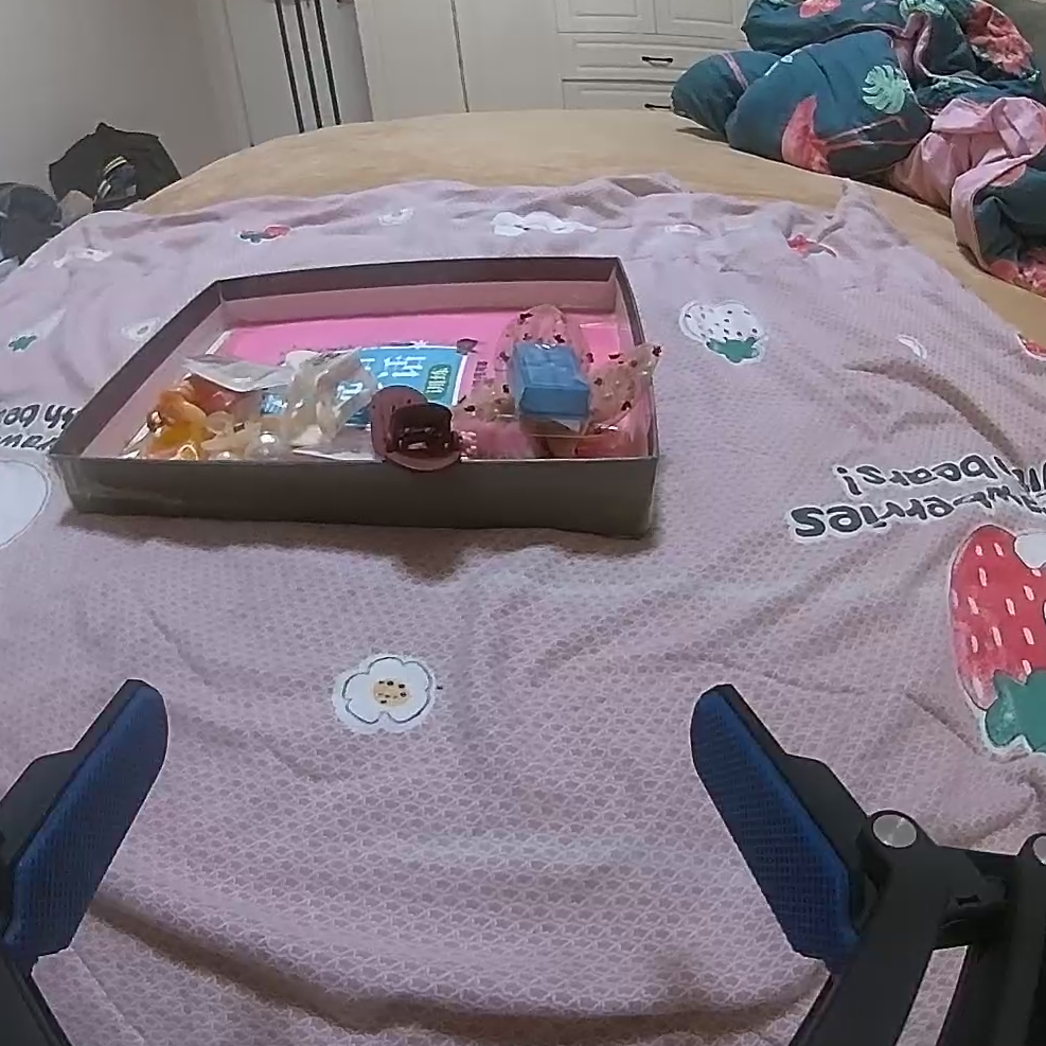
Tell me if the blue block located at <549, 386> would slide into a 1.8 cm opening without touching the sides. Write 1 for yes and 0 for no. 0
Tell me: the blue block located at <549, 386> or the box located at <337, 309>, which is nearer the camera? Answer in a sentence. For the blue block located at <549, 386> versus the box located at <337, 309>, closer to the camera is the blue block.
